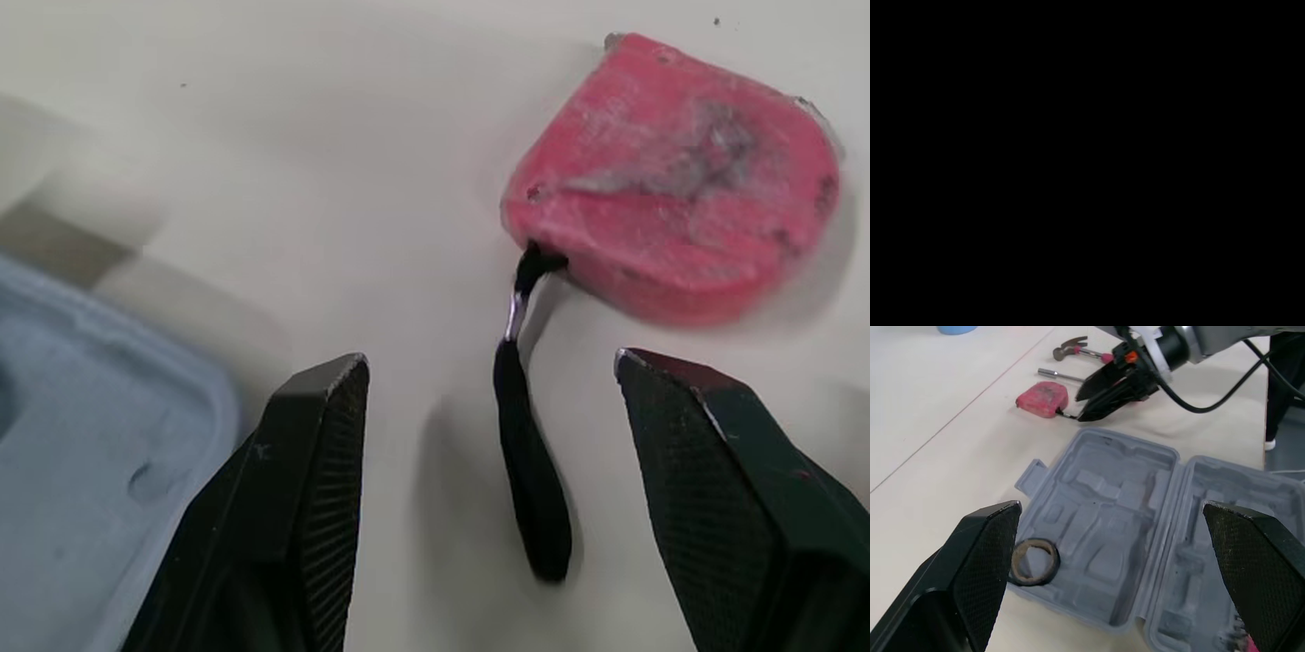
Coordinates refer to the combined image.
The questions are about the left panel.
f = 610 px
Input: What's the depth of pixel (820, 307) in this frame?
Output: Its depth is about 11.8 cm.
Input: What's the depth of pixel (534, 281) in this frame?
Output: Its depth is about 12.3 cm.
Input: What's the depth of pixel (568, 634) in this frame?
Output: Its depth is about 9.6 cm.
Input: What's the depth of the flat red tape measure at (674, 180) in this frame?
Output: Its depth is about 11.9 cm.
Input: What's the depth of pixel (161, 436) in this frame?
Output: Its depth is about 11.5 cm.
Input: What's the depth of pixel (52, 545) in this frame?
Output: Its depth is about 10.8 cm.
